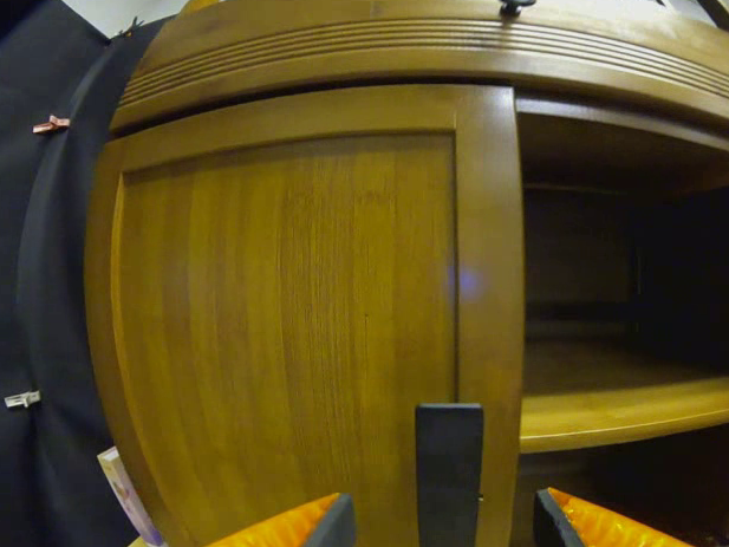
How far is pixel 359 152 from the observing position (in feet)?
0.641

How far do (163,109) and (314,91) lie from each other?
0.111 meters

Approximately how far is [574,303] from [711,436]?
0.292 m

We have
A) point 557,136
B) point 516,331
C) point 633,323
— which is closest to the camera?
point 516,331

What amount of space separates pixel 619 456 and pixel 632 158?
20.53 inches

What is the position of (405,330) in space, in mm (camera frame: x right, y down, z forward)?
(21, 33, 191)

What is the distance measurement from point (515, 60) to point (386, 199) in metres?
0.125

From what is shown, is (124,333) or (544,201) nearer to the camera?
(124,333)

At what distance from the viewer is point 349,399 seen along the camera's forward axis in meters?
0.196

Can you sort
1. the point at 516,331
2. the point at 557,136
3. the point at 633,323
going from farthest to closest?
the point at 633,323 > the point at 557,136 > the point at 516,331

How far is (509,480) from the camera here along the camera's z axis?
0.177 meters

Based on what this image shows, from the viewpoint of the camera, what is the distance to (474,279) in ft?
0.605

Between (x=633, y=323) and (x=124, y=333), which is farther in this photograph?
(x=633, y=323)

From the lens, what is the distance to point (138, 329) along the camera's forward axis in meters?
0.215

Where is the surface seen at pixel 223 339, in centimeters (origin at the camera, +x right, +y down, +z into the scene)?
(-8.3, 4.0, 20.7)

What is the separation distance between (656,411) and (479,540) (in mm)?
157

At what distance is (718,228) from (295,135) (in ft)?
1.342

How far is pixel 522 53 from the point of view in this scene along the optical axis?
0.178m

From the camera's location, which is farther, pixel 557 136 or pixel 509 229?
pixel 557 136

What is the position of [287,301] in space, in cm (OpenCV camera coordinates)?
(-4.2, 1.6, 20.1)

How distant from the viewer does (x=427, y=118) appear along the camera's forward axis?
0.620 feet

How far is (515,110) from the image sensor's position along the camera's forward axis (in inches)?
7.22

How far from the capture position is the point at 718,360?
0.824 feet
